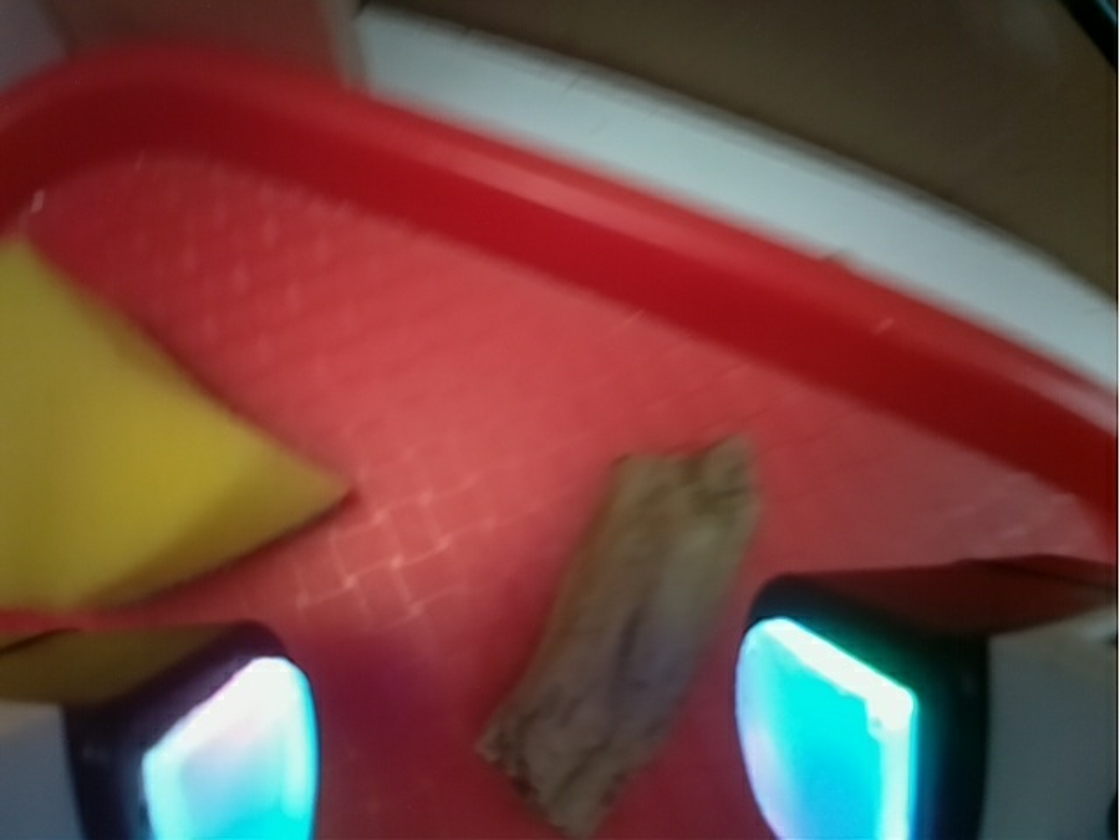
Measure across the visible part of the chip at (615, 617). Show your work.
Real size ≈ 2.4 cm
Edges: (560, 590), (703, 662)
Size in the image = √((703 - 560)² + (662 - 590)²) = 160 px
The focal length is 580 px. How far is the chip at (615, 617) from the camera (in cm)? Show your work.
Distance from the camera = focal length · real size / size in the image = 580 · 2.4 / 160 = 8.7 cm
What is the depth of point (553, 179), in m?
0.10
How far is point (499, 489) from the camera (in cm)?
10.1
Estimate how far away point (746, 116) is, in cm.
13.2
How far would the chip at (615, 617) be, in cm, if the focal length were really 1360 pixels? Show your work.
Distance from the camera = focal length · real size / size in the image = 1360 · 2.4 / 160 = 20.4 cm
